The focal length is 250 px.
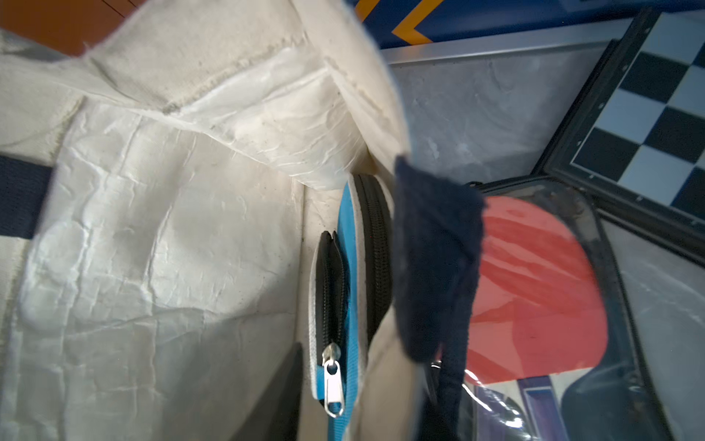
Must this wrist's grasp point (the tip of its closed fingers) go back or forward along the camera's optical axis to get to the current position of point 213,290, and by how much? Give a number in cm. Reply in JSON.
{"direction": "forward", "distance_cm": 7.5}

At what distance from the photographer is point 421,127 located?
302 millimetres

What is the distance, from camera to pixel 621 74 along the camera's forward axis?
0.709 feet

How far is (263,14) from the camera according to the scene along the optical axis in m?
0.07

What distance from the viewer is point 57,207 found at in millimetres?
131

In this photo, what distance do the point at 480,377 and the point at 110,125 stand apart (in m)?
0.34

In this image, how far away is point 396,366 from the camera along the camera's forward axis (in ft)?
0.20

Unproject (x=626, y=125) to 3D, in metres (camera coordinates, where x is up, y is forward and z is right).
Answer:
(0.072, 0.211, 0.241)

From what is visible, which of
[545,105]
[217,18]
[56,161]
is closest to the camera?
[217,18]

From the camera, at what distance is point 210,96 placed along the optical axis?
0.09m

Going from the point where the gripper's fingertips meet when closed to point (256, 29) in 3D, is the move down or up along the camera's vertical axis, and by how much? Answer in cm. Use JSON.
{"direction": "up", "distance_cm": 10.3}

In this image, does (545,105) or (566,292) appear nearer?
(566,292)

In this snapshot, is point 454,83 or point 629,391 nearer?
point 629,391

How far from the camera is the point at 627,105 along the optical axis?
0.697ft

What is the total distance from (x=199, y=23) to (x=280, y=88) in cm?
2.9

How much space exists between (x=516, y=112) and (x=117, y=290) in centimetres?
37.7

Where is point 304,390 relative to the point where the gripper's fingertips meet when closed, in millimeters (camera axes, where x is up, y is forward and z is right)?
(-97, 129, -37)

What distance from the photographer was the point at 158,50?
0.261 ft

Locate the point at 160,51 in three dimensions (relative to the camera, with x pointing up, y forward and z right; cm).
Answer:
(5.0, 8.0, -6.0)

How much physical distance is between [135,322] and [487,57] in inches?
15.80

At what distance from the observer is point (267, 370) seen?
0.571 ft

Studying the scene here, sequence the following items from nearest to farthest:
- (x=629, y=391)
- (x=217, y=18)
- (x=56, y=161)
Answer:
(x=217, y=18) → (x=56, y=161) → (x=629, y=391)

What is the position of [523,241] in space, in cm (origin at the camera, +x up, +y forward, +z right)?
(-2.3, 23.2, 16.7)

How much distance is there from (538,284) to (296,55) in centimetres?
26.4

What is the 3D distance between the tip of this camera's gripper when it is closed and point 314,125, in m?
0.09

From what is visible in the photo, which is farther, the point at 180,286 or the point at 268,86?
the point at 180,286

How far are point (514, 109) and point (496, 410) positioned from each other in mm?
284
